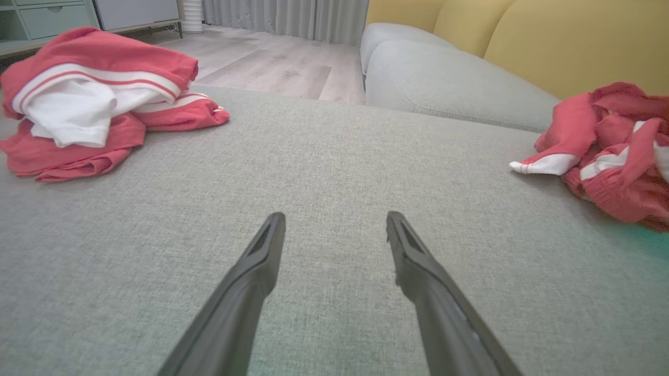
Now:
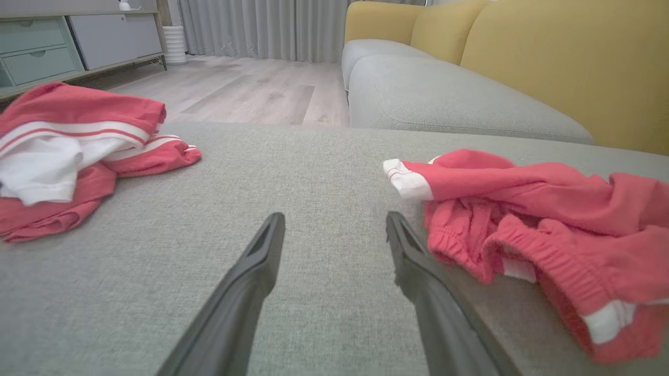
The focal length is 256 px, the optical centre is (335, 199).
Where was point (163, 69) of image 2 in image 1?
[178, 36]
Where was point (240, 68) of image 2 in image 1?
[256, 42]
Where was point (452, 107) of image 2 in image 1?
[476, 98]
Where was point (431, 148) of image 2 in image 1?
[458, 133]
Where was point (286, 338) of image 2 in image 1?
[320, 292]
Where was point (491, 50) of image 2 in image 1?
[517, 45]
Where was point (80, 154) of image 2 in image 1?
[114, 101]
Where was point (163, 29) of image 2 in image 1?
out of view
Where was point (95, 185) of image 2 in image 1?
[127, 134]
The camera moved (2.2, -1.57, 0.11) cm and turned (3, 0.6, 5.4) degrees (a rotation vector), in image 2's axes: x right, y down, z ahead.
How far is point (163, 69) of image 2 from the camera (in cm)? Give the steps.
Match in image 1: (178, 36)
Lens distortion: small
With the camera's turn undone = (178, 36) rotated by (-3, -0.6, -5.4) degrees = (165, 68)
Shift in x = 165 - 163 = 2 px, too small to triangulate
Estimated depth ≈ 246.0 cm
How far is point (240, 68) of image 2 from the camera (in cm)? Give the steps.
Match in image 1: (256, 42)
Lens distortion: small
With the camera's turn undone = (256, 42) rotated by (-3, -0.6, -5.4) degrees = (242, 67)
Shift in x = 242 - 240 = 2 px, too small to triangulate
Estimated depth ≈ 269.9 cm
